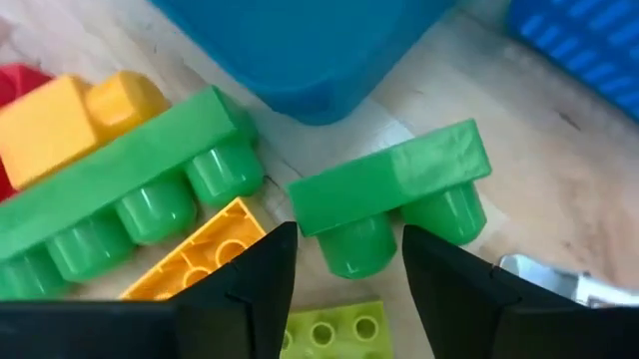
how far ahead along the gripper direction is the yellow brick at (70, 115)
A. 1.1 inches B. 2.3 inches C. 0.5 inches D. 5.0 inches
A
Robot, how far forward along the gripper's pointing direction is the orange brick at (205, 250) from your fingertips?
0.3 inches
gripper axis vs the yellow brick at (70, 115): inside 1.9 inches?
A. No B. Yes
A
Could you work out how far sideways the hand needs to shift to line up with the small green two-stud brick at (394, 194)?
right by 0.5 inches
Looking at the image, how far left or right of the fingertips is the orange brick at (205, 250)?
A. left by 2.1 inches B. right by 2.1 inches
A
the long green brick at (121, 189) less than 6.4 inches from the end effector fingertips
A. No B. Yes
B
Tell me whether the small green two-stud brick at (394, 194) is above or below the gripper axis in the wrist view, and how far.
up by 0.6 inches
